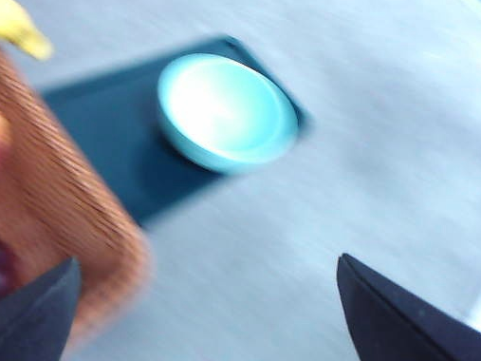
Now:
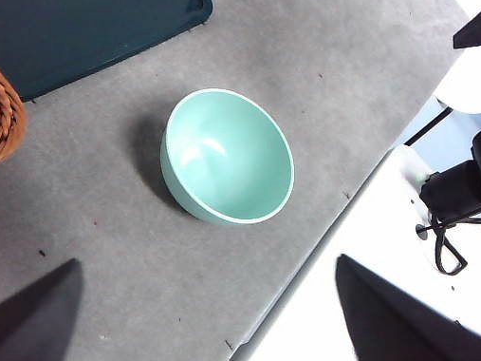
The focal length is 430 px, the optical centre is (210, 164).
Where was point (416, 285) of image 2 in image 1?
out of view
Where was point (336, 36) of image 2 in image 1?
[433, 135]
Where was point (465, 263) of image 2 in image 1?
out of view
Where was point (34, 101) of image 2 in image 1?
[145, 227]
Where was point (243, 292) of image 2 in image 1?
out of view
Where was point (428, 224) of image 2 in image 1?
out of view
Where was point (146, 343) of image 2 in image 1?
out of view
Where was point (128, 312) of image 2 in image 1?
out of view
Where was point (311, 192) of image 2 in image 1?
hidden
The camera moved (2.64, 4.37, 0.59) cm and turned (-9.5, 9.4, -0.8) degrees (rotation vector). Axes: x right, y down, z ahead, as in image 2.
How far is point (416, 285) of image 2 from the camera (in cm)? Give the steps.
Match in image 1: out of view, so can't triangulate
Estimated depth ≈ 47.0 cm
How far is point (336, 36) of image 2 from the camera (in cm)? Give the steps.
Match in image 1: (433, 135)
Lens distortion: small
Without the rotation = (433, 135) rotated by (9.5, -9.4, 0.8) degrees = (355, 69)
Shift in y = 69 − 36 = 33 px
Pixels from centre = 69 − 164 = -95 px
Depth = (focal length × move down − pixels from centre × move ahead) ÷ shift = (430 × 4.37 − (-95) × 0.59) ÷ 33 = (1879.1 − (-56.05)) ÷ 33 = 1935.15 ÷ 33 = 58.6 cm
